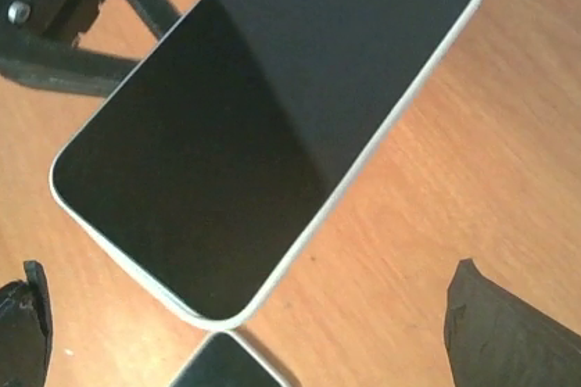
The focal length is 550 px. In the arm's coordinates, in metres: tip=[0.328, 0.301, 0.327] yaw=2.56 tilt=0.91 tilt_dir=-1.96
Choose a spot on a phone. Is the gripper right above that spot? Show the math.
Phone: pixel (211, 165)
Going straight down, the gripper lands at: (358, 355)
Error right in the picture ≈ -0.022 m
Error up in the picture ≈ 0.045 m
Picture right, in the arm's axes = (cos(yaw), sin(yaw)) = (cos(2.56), sin(2.56)) = (-0.836, 0.549)
Picture up, in the arm's axes = (-sin(yaw), cos(yaw)) = (-0.549, -0.836)
Move = error right × picture right + error up × picture up = -0.022 × (-0.836, 0.549) + 0.045 × (-0.549, -0.836) = (-0.006, -0.050) m
New position = tip + move = (0.328, 0.301) + (-0.006, -0.050) = (0.322, 0.251) m
Length of the move = √((-0.006)² + (-0.050)²) = 0.050 m
Lined up (within 0.02 m)? 0.050 ≥ 0.02, so no
